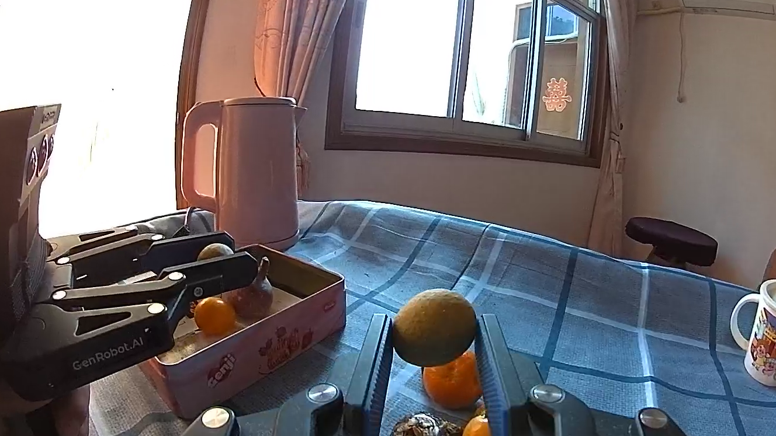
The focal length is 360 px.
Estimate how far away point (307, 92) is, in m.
1.05
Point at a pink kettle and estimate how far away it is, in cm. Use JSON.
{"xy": [252, 157], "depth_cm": 46.4}
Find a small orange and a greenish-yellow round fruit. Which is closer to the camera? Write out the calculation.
Small orange: pixel (214, 315), depth ≈ 27.5 cm
Greenish-yellow round fruit: pixel (434, 325), depth ≈ 11.0 cm
Depths: 11.0 < 27.5
Closer: greenish-yellow round fruit
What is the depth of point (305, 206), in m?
0.64
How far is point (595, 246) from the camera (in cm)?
232.3
